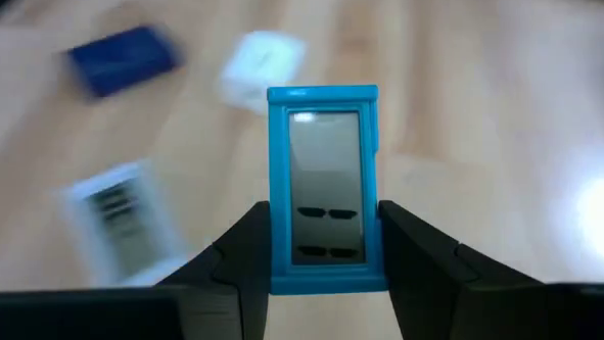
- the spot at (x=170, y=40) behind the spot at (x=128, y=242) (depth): 9 centimetres
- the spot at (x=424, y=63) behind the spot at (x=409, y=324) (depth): 18 centimetres
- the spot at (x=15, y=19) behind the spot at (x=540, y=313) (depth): 19 centimetres
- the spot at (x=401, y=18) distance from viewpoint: 29 centimetres
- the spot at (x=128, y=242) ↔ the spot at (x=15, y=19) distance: 20 centimetres
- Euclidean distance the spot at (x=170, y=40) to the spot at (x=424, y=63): 20 centimetres
